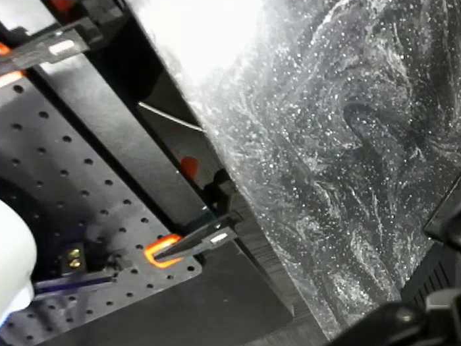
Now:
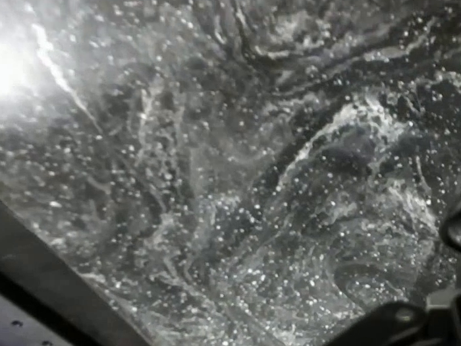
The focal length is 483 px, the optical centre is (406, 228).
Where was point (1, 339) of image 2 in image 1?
[95, 196]
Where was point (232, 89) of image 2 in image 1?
out of view
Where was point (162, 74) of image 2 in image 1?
out of view
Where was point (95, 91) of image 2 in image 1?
out of view
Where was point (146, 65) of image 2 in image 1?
out of view
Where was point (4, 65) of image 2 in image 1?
out of view
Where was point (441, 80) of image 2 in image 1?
out of view
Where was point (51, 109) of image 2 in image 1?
out of view
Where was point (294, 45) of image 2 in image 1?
out of view
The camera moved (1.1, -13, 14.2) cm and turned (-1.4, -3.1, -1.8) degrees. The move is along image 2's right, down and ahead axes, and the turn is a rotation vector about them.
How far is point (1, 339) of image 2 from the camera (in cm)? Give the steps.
In image 1: (95, 196)
Lens distortion: small
Corrected for the turn = (95, 196) rotated by (1.4, 3.1, 1.8) degrees = (131, 176)
Shift in y = 176 - 339 = -163 px
Pixels from centre = 176 - 228 = -52 px
Depth = (focal length × move down - pixels from centre × move ahead) / shift = (483 × (-13) - (-52) × 14.2) / (-163) = (-6279 - (-738.4)) / (-163) = -5540.6 / (-163) = 34.0 cm
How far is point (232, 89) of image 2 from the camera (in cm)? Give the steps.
In image 1: out of view, so can't triangulate
Estimated depth ≈ 18.4 cm
